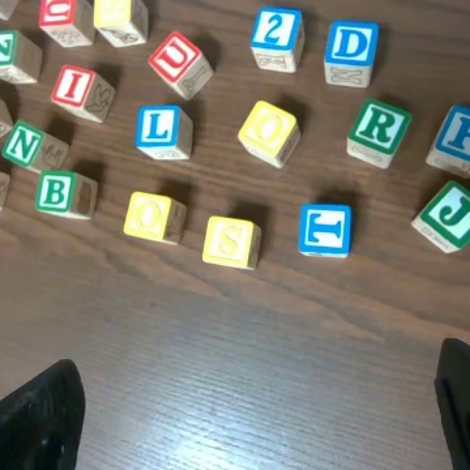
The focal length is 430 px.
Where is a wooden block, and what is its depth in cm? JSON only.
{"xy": [179, 63], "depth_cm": 29.7}
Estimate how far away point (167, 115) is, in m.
0.29
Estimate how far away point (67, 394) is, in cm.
9.1
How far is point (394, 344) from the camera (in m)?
0.27
